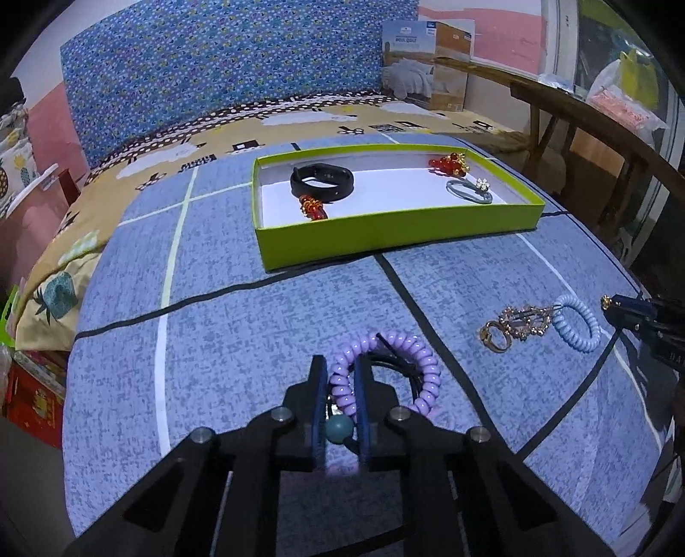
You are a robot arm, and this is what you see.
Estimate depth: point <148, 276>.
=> 7.0 in.
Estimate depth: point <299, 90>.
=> 41.9 in.
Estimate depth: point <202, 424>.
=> 4.2 in.
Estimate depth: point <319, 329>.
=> 5.8 in.
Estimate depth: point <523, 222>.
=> 8.2 in.
